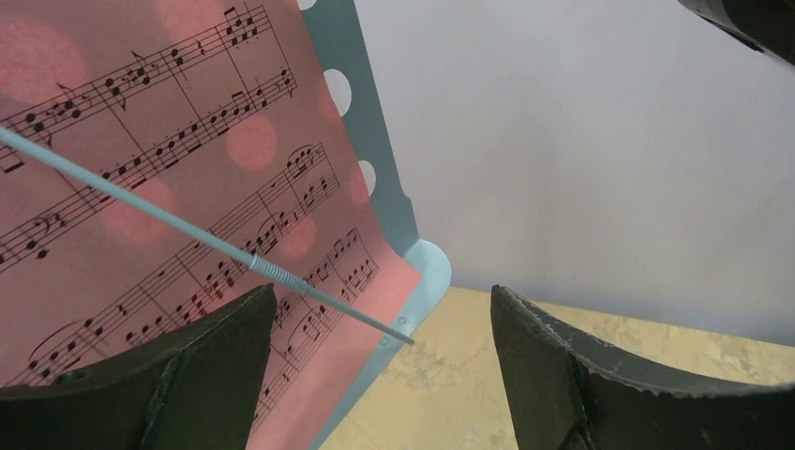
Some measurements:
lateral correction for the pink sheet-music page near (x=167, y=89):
Left
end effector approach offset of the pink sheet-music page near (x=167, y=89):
3.4 cm
